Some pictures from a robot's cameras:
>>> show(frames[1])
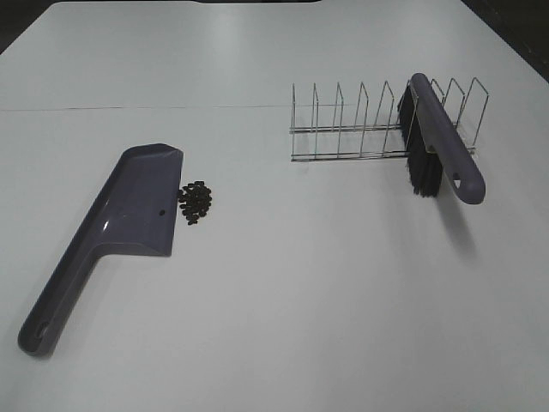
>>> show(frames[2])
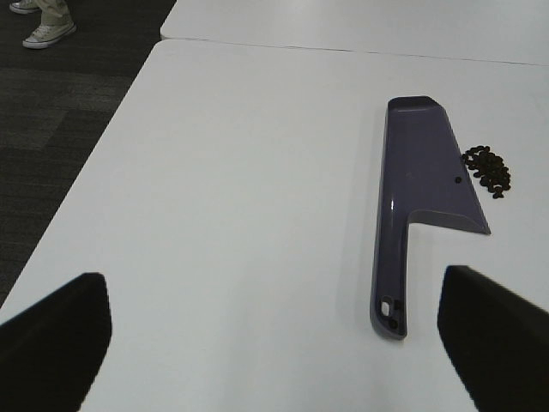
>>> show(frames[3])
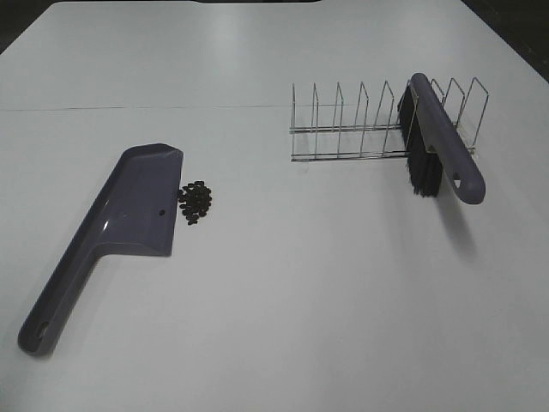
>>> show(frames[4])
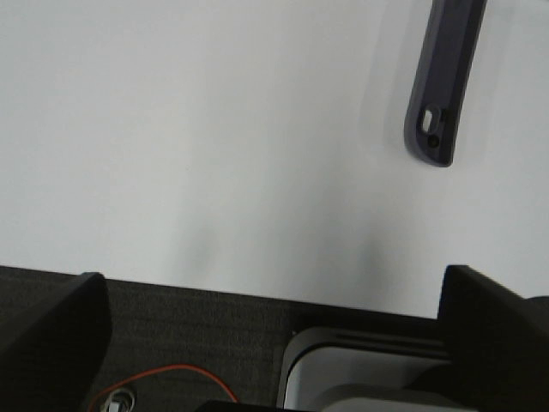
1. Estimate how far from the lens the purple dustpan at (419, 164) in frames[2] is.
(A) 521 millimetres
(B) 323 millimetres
A
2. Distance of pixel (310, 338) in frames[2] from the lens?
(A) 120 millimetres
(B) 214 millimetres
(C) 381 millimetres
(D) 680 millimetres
C
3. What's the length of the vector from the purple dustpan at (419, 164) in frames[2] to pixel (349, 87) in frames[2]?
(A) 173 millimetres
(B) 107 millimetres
A
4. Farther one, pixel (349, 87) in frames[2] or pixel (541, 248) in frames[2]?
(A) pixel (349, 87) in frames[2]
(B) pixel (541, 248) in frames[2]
A
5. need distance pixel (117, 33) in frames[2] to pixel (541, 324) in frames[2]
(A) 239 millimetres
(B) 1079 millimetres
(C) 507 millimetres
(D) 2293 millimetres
D
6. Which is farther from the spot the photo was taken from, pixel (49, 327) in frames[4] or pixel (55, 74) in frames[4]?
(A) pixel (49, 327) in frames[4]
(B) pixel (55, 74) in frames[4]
B
